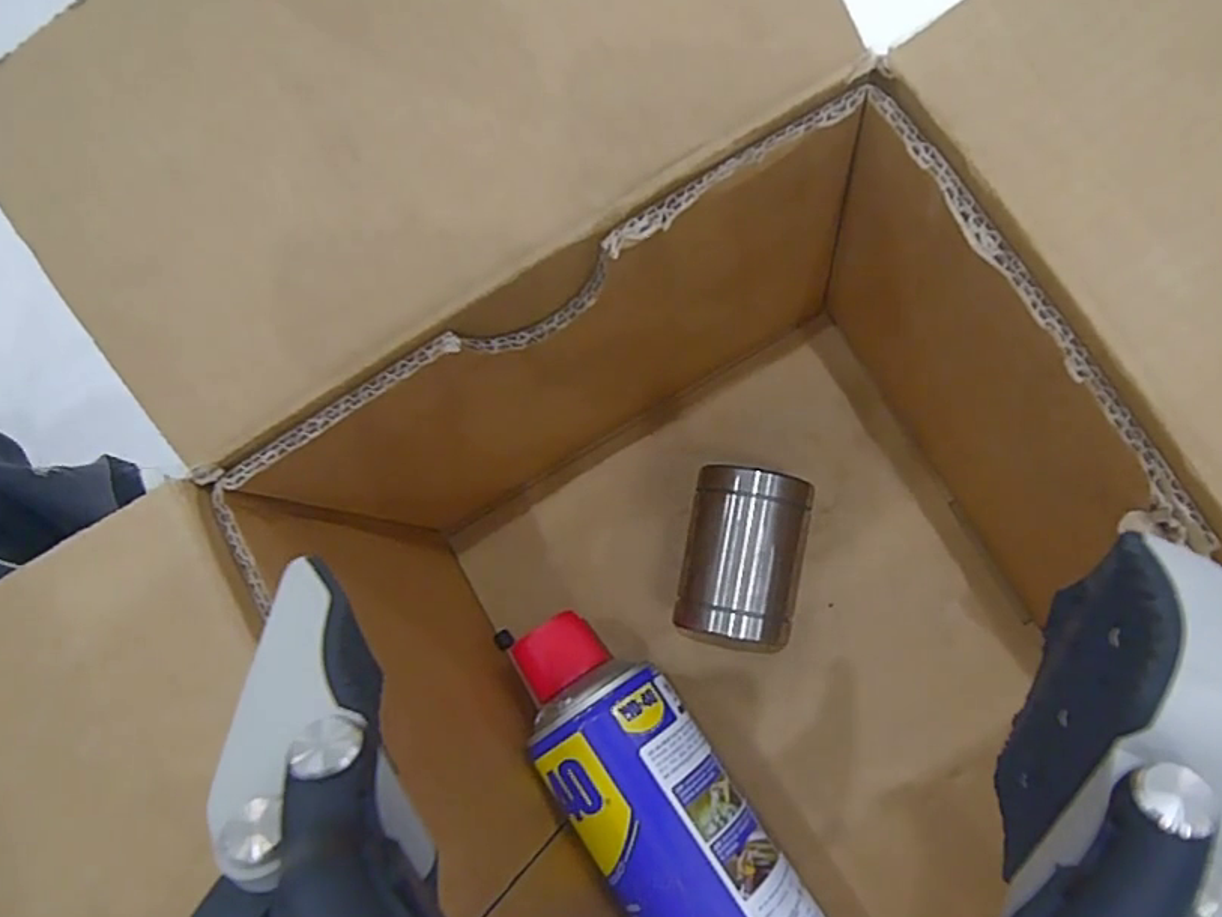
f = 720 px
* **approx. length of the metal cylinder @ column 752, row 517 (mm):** 70
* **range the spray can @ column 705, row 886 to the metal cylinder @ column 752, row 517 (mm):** 139
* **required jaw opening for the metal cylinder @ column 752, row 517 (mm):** 47
